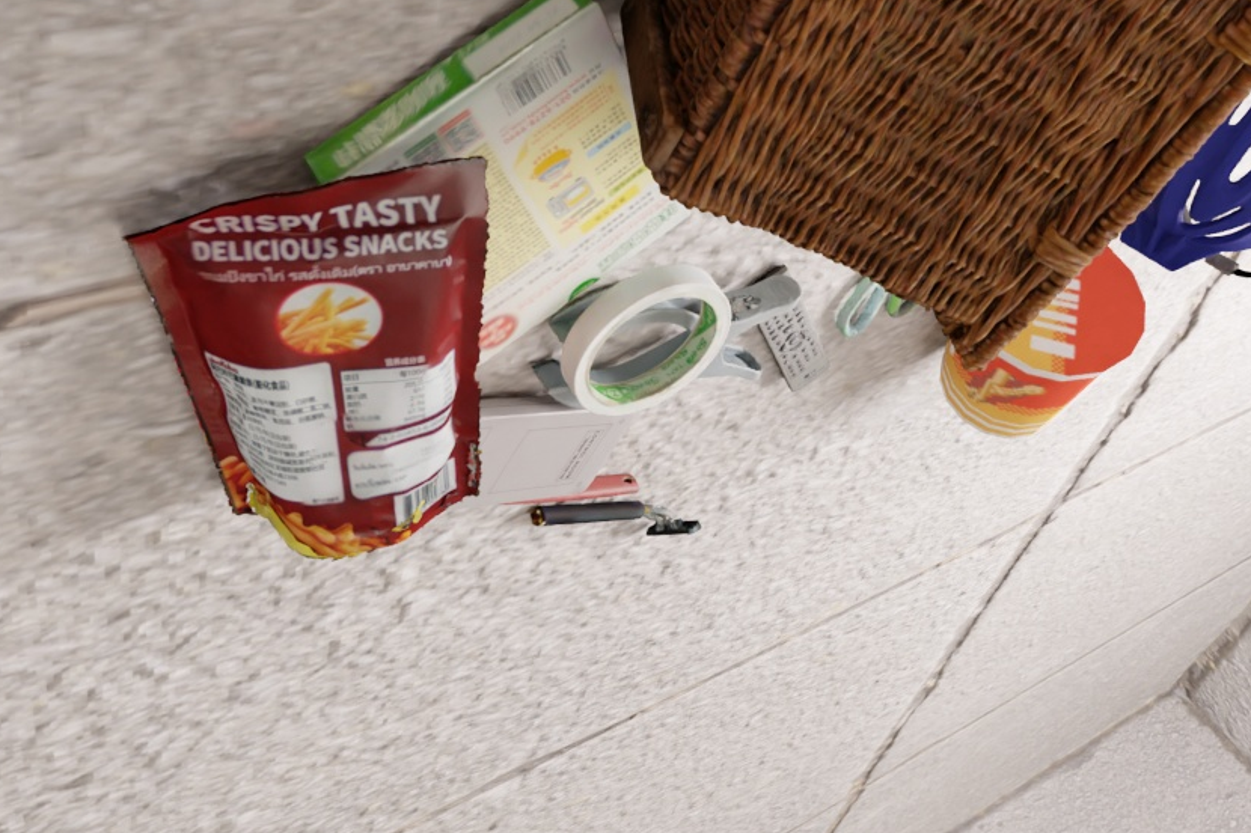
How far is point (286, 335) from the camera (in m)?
0.559
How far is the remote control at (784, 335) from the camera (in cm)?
87.3
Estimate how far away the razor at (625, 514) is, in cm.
90.7
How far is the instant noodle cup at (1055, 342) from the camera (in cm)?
98.7
